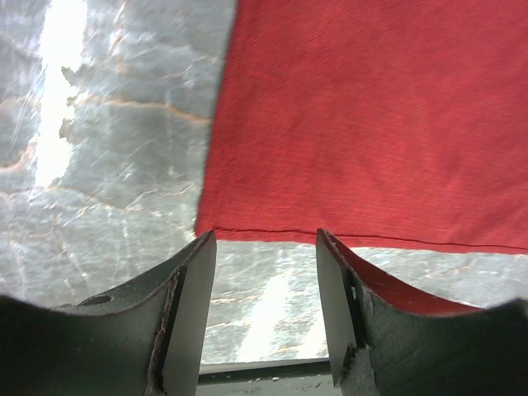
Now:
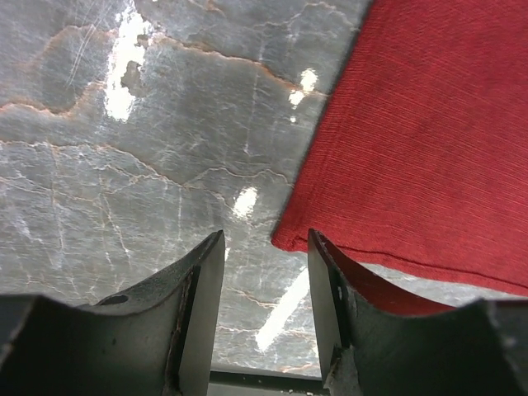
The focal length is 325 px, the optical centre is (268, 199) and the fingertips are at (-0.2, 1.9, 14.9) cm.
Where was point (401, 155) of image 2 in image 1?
[285, 146]
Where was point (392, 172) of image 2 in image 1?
[281, 161]
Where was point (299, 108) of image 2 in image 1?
[206, 133]
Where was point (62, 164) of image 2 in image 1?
[15, 208]
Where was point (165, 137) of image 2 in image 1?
[102, 172]
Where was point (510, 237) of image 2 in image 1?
[393, 201]
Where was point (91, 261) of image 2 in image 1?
[53, 290]
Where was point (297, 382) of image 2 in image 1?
[262, 371]
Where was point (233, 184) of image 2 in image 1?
[166, 201]
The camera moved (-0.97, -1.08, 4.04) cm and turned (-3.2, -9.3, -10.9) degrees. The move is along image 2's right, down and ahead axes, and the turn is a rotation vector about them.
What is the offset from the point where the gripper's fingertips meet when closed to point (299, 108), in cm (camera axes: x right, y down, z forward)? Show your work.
In image 1: (206, 133)
Lens distortion: small
With the camera's turn undone = (206, 133) rotated by (3.2, 9.3, 10.9) degrees = (274, 109)
Shift in x = 274 - 299 = -25 px
Pixels from centre = 274 - 268 = 6 px
Depth = (focal length × move right - pixels from centre × move ahead) / shift = (325 × (-0.97) - 6 × 4.04) / (-25) = (-315.25 - 24.24) / (-25) = -339.49 / (-25) = 13.6 cm
Right of the camera = (x - centre x) × depth / focal length = (299 - 268) × 13.6 / 325 = 1.3 cm
Down from the camera = (y - centre y) × depth / focal length = (108 - 199) × 13.6 / 325 = -3.8 cm
Offset = (right, down, depth) - fingertips = (1.3, -3.8, 13.6) - (-0.2, 1.9, 14.9) = (1.5, -5.7, -1.3) cm
If I closed now, would that point be between the fingertips? no
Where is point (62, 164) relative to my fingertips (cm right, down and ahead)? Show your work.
In image 1: (15, 208)
Lens distortion: small
With the camera's turn undone = (15, 208) rotated by (3.2, 9.3, 10.9) degrees = (94, 151)
Shift in x = 94 - 62 = 32 px
Pixels from centre = 94 - 268 = -174 px
Depth = (focal length × move right - pixels from centre × move ahead) / shift = (325 × (-0.97) - (-174) × 4.04) / 32 = (-315.25 - (-702.96)) / 32 = 387.71 / 32 = 12.1 cm
Right of the camera = (x - centre x) × depth / focal length = (62 - 268) × 12.1 / 325 = -7.7 cm
Down from the camera = (y - centre y) × depth / focal length = (164 - 199) × 12.1 / 325 = -1.3 cm
Offset = (right, down, depth) - fingertips = (-7.7, -1.3, 12.1) - (-0.2, 1.9, 14.9) = (-7.5, -3.2, -2.8) cm
If I closed now, would that point be between the fingertips? no
